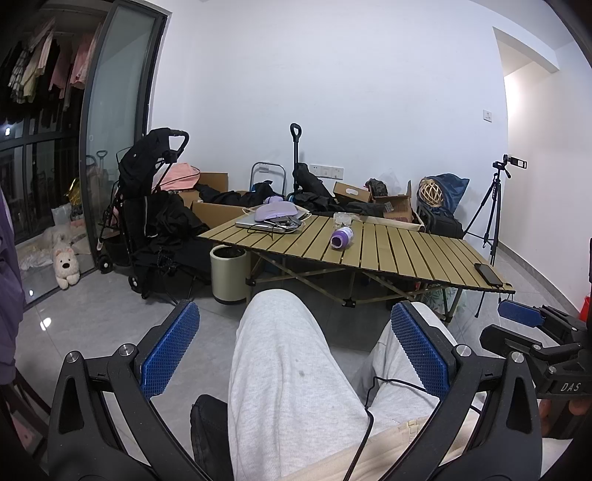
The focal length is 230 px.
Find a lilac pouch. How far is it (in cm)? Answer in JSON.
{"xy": [276, 212], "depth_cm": 93.3}
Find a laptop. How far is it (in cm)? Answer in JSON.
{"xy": [263, 226], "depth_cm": 88.2}
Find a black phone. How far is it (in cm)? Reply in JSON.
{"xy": [488, 274], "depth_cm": 56.6}
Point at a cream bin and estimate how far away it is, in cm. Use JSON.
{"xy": [228, 274], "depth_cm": 110.7}
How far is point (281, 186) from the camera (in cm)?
172.9
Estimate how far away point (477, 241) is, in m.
1.335
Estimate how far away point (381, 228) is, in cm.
102.9
